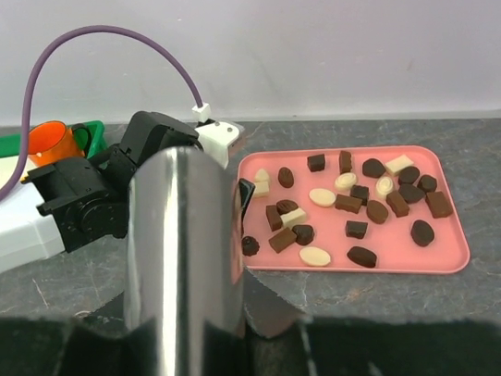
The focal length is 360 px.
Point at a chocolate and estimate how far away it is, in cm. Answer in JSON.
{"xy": [440, 207], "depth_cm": 49.1}
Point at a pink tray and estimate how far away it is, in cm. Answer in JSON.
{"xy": [446, 255], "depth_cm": 46.1}
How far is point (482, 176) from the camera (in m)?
0.524
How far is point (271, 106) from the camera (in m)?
0.700
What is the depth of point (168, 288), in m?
0.073
